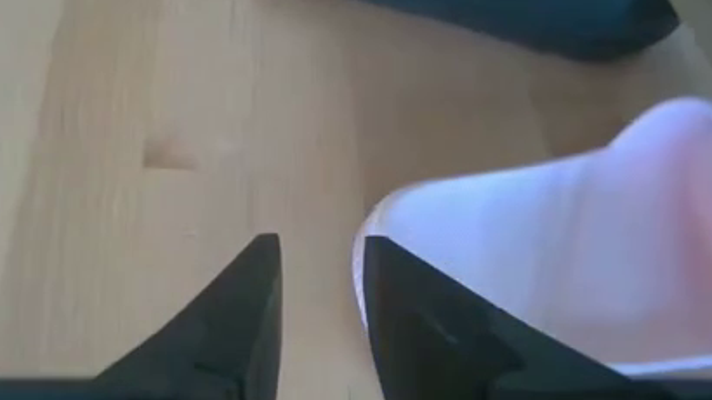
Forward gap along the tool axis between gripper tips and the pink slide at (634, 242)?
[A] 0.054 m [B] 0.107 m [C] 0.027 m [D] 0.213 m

B

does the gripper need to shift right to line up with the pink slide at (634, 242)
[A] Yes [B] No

A

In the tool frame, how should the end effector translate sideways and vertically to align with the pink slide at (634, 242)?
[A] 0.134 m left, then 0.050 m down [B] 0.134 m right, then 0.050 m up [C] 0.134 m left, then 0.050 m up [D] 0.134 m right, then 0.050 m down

D

